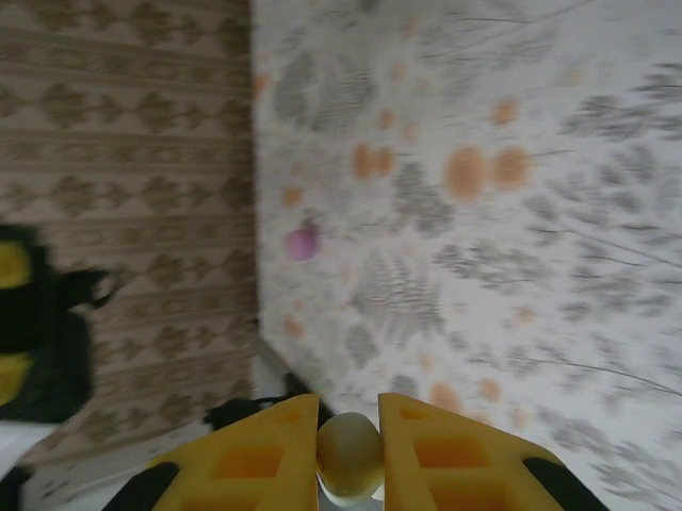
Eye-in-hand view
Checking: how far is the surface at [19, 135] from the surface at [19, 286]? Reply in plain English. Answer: A string stretched from the surface at [19, 135] to the surface at [19, 286] would measure 58.8 centimetres.
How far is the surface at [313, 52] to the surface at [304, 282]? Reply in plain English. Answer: From the surface at [313, 52] to the surface at [304, 282] it is 30.3 centimetres.
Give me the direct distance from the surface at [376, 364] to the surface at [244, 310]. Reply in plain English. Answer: Straight-line distance, the surface at [376, 364] to the surface at [244, 310]: 47.6 centimetres.
